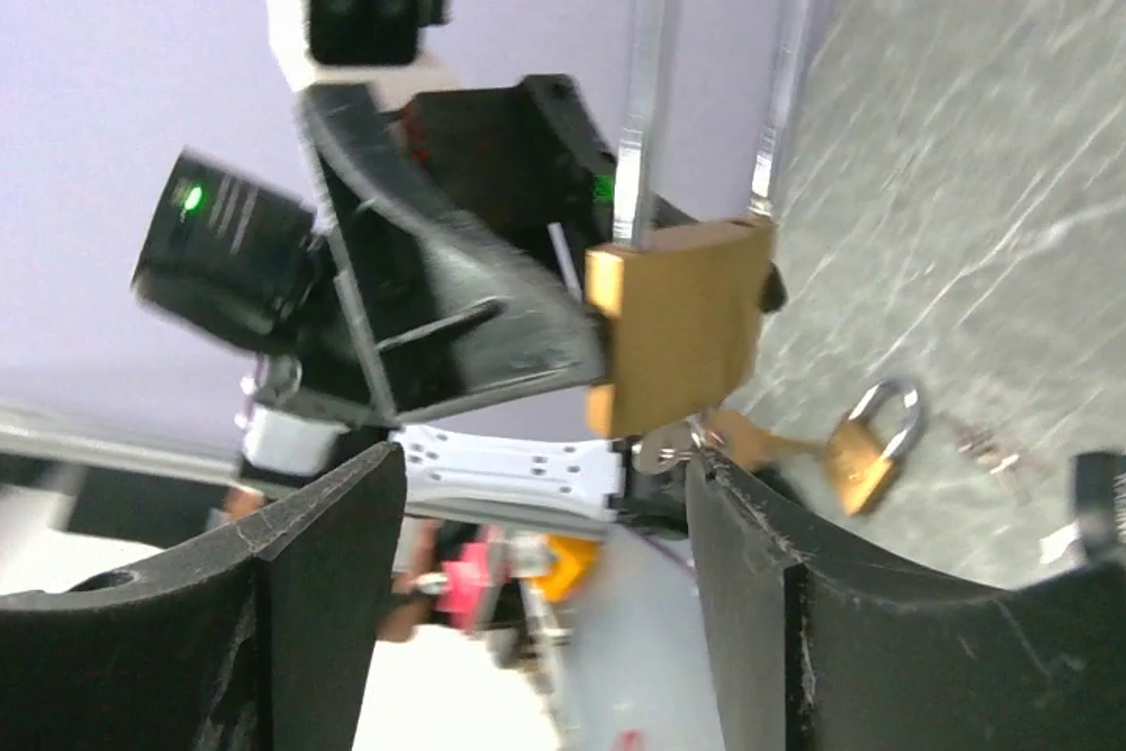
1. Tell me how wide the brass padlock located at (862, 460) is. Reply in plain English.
The width of the brass padlock located at (862, 460) is 5.4 centimeters.
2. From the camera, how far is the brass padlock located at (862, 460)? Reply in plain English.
The brass padlock located at (862, 460) is at a depth of 50.2 centimeters.
